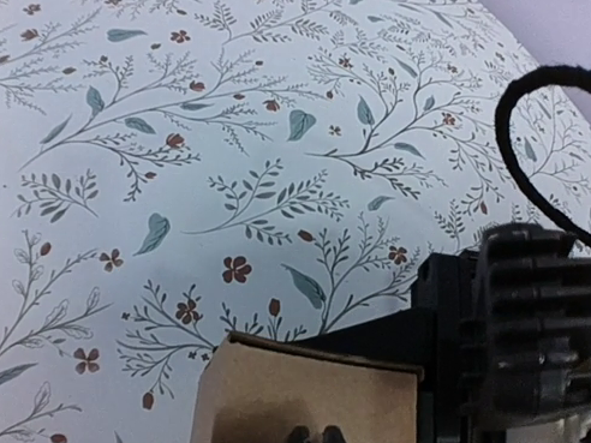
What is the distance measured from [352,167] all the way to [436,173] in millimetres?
75

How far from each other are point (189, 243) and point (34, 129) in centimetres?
13.2

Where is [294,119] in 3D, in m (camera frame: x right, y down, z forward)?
(-0.001, -0.073, 0.288)

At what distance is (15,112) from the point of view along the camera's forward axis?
225 millimetres

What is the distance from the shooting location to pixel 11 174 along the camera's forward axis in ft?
0.676

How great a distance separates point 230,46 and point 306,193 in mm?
147

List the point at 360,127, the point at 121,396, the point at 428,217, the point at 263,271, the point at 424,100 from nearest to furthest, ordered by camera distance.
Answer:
the point at 121,396 → the point at 263,271 → the point at 428,217 → the point at 360,127 → the point at 424,100

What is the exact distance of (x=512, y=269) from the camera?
58 mm

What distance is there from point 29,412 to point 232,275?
0.130 meters

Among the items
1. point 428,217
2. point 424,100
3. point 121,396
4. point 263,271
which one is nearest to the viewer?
point 121,396

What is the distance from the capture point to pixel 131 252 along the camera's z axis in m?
0.208

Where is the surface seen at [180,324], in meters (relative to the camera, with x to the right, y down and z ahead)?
(-0.059, 0.052, 0.198)

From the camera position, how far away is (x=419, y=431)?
0.110 metres

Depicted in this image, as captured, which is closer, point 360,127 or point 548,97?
point 360,127

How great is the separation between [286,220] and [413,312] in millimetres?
127

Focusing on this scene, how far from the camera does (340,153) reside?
286 millimetres

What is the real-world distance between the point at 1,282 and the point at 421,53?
412 mm

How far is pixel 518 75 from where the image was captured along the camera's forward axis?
0.452 m

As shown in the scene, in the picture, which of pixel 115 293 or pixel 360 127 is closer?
pixel 115 293

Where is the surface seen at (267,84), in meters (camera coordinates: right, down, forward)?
(-0.022, -0.104, 0.298)

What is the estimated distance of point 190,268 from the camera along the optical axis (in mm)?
214

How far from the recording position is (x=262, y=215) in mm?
242

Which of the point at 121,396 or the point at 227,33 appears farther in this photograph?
the point at 227,33
